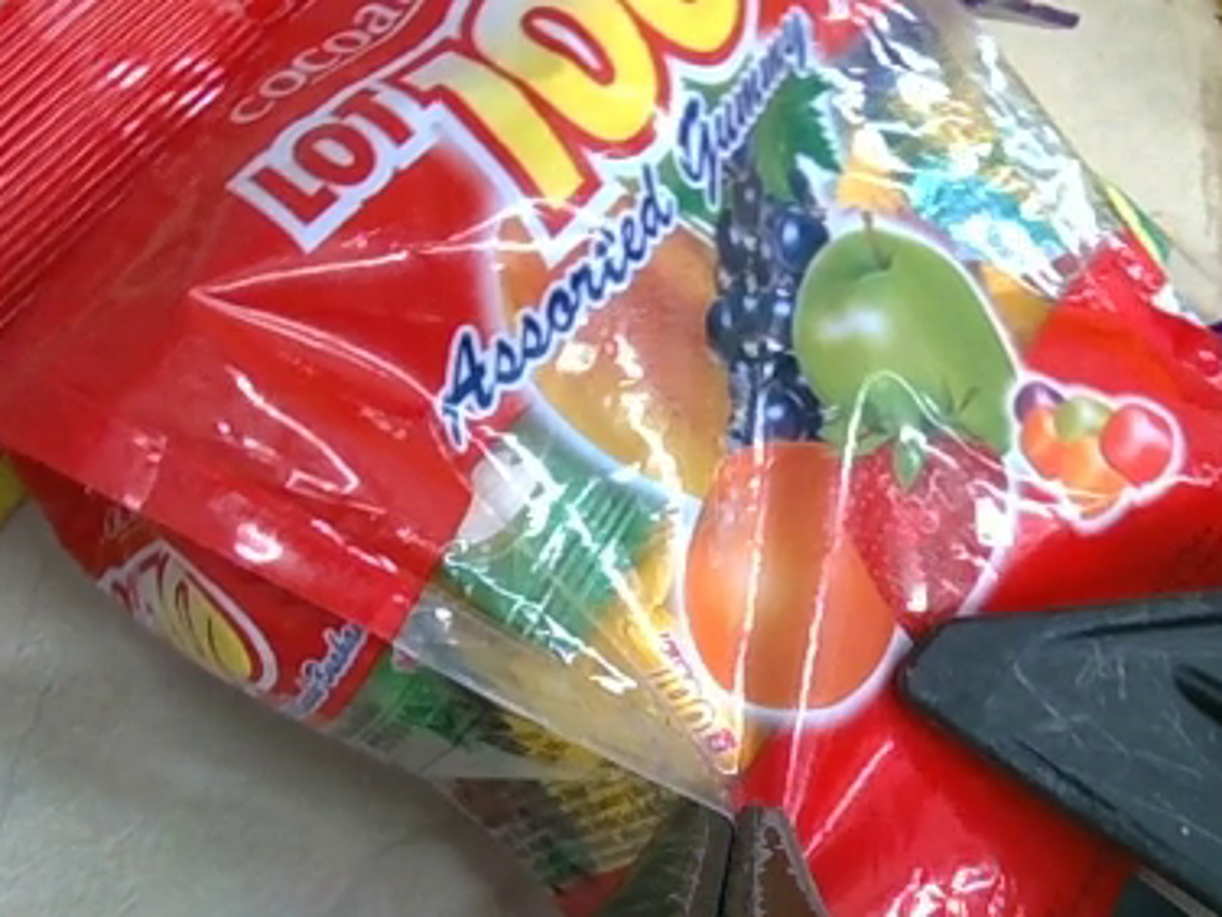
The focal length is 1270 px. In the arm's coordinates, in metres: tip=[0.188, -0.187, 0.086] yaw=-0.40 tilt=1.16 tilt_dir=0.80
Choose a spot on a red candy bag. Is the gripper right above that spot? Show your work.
Red candy bag: at (528, 287)
Where the gripper would land: (452, 837)
Gap right in the picture ≈ -0.032 m (measured in the arm's xy plane; from this camera angle, the point appears right of the landing spot)
Gap up in the picture ≈ 0.057 m
Picture right, in the arm's axes = (cos(yaw), sin(yaw)) = (cos(-0.40), sin(-0.40)) = (0.921, -0.389)
Picture up, in the arm's axes = (-sin(yaw), cos(yaw)) = (0.389, 0.921)
Move = gap right × picture right + gap up × picture up = -0.032 × (0.921, -0.389) + 0.057 × (0.389, 0.921) = (-0.007, 0.065) m
Target = tip + move = (0.188, -0.187) + (-0.007, 0.065) = (0.181, -0.122) m
Distance to move = √((-0.007)² + 0.065²) = 0.065 m
Lined up (within 0.02 m)? 0.065 ≥ 0.02, so no
